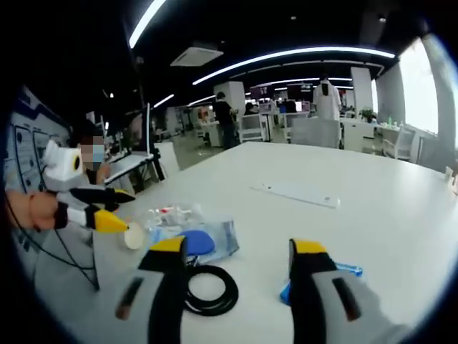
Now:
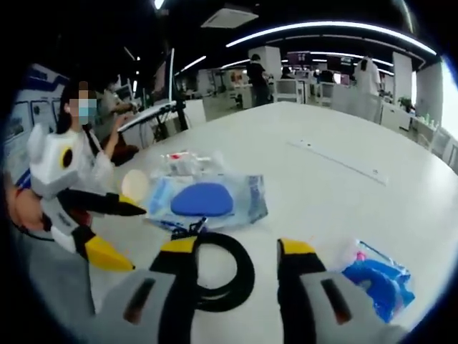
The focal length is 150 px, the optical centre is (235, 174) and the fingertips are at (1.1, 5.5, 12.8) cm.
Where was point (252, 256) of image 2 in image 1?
[234, 278]
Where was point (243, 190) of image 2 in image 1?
[220, 233]
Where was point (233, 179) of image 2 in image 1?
[211, 226]
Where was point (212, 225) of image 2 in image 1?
[202, 260]
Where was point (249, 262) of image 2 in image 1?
[233, 283]
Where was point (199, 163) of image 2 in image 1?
[183, 215]
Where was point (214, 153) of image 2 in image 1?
[193, 204]
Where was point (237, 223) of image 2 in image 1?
[220, 257]
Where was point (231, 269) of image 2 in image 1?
[220, 288]
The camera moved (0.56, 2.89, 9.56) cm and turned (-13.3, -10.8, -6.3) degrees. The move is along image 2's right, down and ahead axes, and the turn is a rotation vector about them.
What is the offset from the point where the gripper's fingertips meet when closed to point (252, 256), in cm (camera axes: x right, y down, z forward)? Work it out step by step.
Match in image 1: (234, 278)
Lens distortion: too large to triangulate
Estimated depth ≈ 16.6 cm
Right of the camera ≈ 2.1 cm
Down from the camera ≈ 10.2 cm
From the fingertips = (right, down, depth) − fingertips = (2.1, 10.2, 16.6) − (1.1, 5.5, 12.8) = (1.0, 4.7, 3.8) cm
If I closed now, would that point be between the fingertips? no
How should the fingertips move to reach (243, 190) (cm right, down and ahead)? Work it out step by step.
Match in image 1: (220, 233)
Lens distortion: small
Without the rotation = (220, 233) rotated by (13.3, 10.8, 6.3) degrees = (244, 195)
Shift in y = 195 − 190 = 5 px, too small to triangulate
Estimated depth ≈ 24.8 cm
Right of the camera ≈ 1.4 cm
Down from the camera ≈ 2.8 cm
From the fingertips = (right, down, depth) − fingertips = (1.4, 2.8, 24.8) − (1.1, 5.5, 12.8) = (0.3, -2.7, 12.0) cm
If I closed now, would that point be between the fingertips? no
